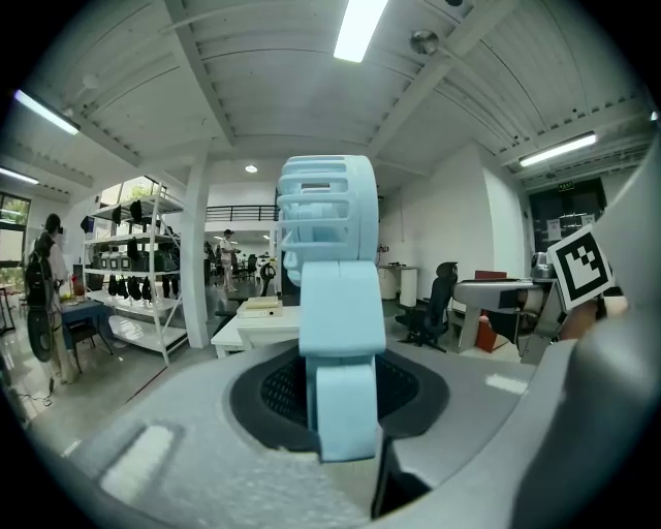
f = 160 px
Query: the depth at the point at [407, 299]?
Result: Maybe 257.1 centimeters.
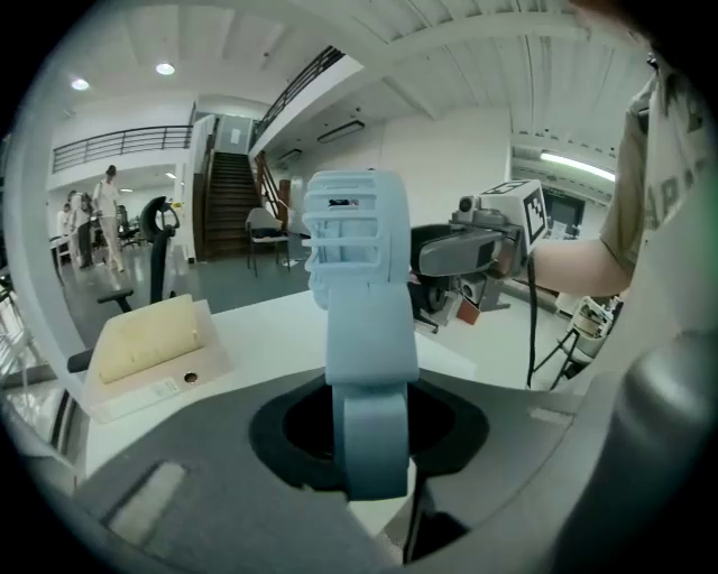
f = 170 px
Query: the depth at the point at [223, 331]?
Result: Maybe 35.1 centimeters.
